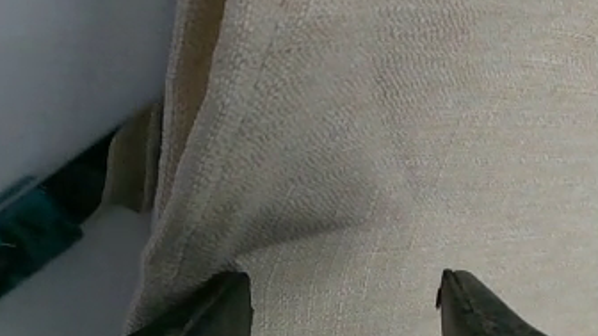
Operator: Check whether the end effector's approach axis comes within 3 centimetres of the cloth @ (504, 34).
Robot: No.
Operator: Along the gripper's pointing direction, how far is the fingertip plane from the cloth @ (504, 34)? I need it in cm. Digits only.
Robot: 4.5
